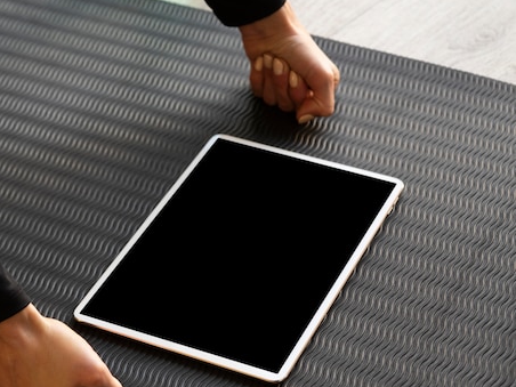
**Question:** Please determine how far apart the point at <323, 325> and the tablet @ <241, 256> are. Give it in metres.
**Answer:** 0.1 metres

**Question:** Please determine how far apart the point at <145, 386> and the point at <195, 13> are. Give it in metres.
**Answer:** 0.5 metres

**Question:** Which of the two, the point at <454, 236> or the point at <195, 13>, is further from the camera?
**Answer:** the point at <195, 13>

